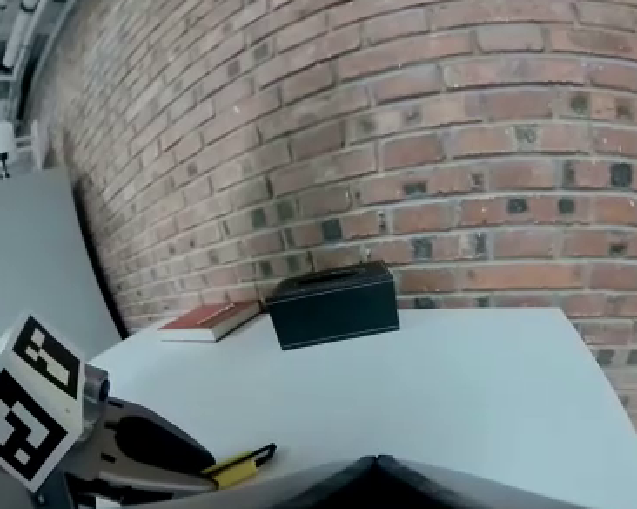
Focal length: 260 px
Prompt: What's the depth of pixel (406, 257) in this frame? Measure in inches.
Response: 18.6 inches

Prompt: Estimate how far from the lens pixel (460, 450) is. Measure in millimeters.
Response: 151 millimeters

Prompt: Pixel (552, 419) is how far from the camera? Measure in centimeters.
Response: 14.0 centimeters

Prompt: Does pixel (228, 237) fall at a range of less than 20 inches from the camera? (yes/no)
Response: no

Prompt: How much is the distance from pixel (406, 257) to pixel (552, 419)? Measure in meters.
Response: 0.361 meters

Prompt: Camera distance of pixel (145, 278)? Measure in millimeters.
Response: 938 millimeters

